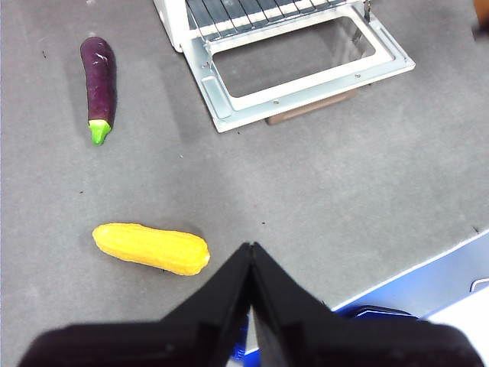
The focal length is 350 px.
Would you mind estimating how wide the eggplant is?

4.2 cm.

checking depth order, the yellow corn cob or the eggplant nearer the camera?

The yellow corn cob.

